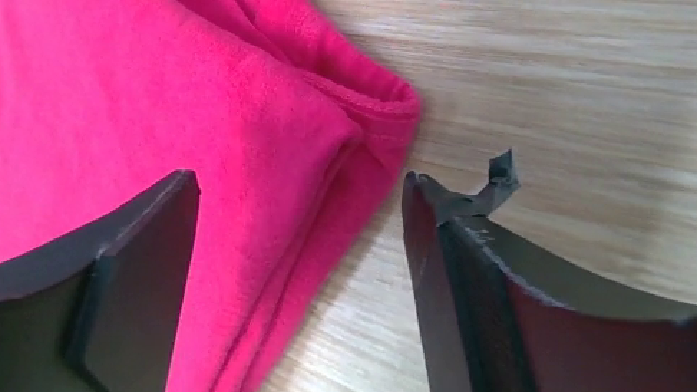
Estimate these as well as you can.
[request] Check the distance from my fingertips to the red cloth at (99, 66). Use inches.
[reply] 4.1
